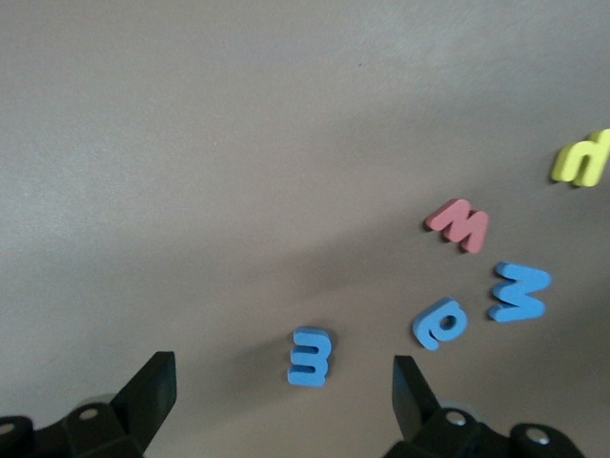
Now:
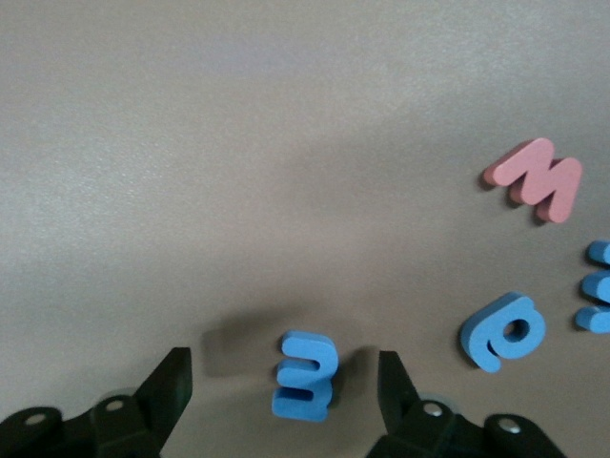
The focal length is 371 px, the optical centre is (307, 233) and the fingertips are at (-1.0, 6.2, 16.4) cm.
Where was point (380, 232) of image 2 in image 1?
[357, 260]
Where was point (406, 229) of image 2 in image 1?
[374, 258]
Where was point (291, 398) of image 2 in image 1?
[300, 372]
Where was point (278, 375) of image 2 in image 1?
[291, 357]
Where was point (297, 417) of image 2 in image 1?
[304, 384]
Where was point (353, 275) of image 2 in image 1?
[340, 290]
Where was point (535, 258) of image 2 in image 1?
[460, 274]
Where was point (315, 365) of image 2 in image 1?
[316, 350]
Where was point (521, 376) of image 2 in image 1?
[451, 352]
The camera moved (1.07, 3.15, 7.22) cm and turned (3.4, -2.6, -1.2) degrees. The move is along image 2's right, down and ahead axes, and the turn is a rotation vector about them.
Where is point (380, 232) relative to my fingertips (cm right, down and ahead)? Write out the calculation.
Same point in image 1: (357, 260)
Lens distortion: small
Corrected for the turn = (357, 260) rotated by (-3.4, 2.6, 1.2) degrees = (374, 284)
Disparity in y = 284 − 232 = 52 px
Pixels from centre = 284 − 233 = 51 px
Depth = (focal length × move down − pixels from centre × move ahead) / disparity = (371 × 3.15 − 51 × 7.22) / 52 = (1168.65 − 368.22) / 52 = 800.43 / 52 = 15.4 cm
Right of the camera = (x − centre x) × depth / focal length = (380 − 307) × 15.4 / 371 = 3.0 cm
Down from the camera = (y − centre y) × depth / focal length = (232 − 233) × 15.4 / 371 = 0.0 cm
Offset = (right, down, depth) − fingertips = (3.0, 0.0, 15.4) − (-1.0, 6.2, 16.4) = (4.0, -6.2, -1.0) cm
Between the fingers? no
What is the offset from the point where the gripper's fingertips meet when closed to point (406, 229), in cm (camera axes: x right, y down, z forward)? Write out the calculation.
Same point in image 1: (374, 258)
Lens distortion: small
Corrected for the turn = (374, 258) rotated by (-3.4, 2.6, 1.2) degrees = (391, 282)
Disparity in y = 282 − 229 = 53 px
Pixels from centre = 282 − 233 = 49 px
Depth = (focal length × move down − pixels from centre × move ahead) / disparity = (371 × 3.15 − 49 × 7.22) / 53 = (1168.65 − 353.78) / 53 = 814.87 / 53 = 15.4 cm
Right of the camera = (x − centre x) × depth / focal length = (406 − 307) × 15.4 / 371 = 4.1 cm
Down from the camera = (y − centre y) × depth / focal length = (229 − 233) × 15.4 / 371 = -0.2 cm
Offset = (right, down, depth) − fingertips = (4.1, -0.2, 15.4) − (-1.0, 6.2, 16.4) = (5.1, -6.4, -1.0) cm
Between the fingers? no
